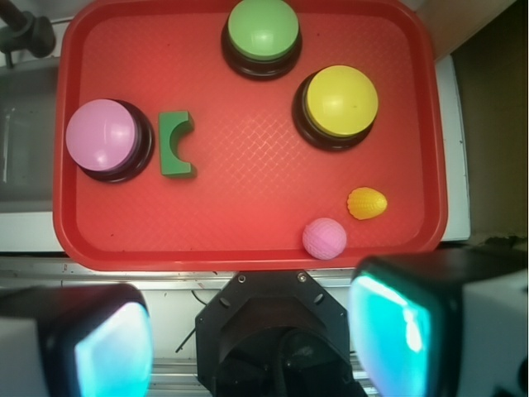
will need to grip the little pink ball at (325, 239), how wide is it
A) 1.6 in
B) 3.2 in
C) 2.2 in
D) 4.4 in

A

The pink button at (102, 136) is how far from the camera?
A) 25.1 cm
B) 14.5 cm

A

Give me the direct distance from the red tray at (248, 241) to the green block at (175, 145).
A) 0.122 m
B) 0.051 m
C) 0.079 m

A

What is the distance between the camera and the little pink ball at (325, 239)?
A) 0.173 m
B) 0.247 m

B

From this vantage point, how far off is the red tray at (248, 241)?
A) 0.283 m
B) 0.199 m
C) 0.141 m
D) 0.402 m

A

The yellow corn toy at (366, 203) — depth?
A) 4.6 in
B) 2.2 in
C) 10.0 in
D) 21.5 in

C

